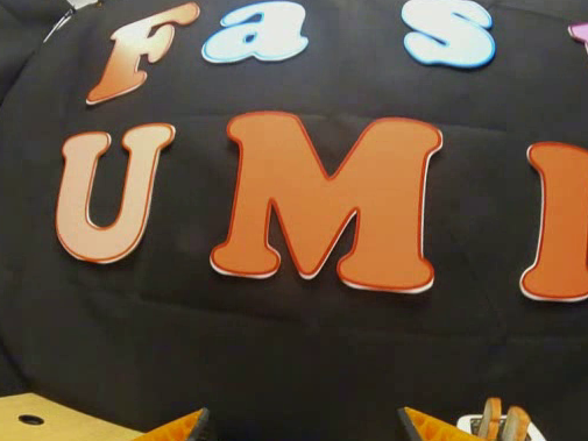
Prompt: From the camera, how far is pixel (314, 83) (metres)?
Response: The camera is 0.720 metres from pixel (314, 83).

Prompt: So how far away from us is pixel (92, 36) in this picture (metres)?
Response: The depth is 1.027 metres.

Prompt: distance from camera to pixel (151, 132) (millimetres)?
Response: I'd estimate 765 millimetres.

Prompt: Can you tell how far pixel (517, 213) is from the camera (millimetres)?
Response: I'd say 552 millimetres.

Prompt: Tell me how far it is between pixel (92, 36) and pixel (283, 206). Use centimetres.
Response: Roughly 106.5 centimetres.

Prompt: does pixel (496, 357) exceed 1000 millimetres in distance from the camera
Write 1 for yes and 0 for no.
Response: 0

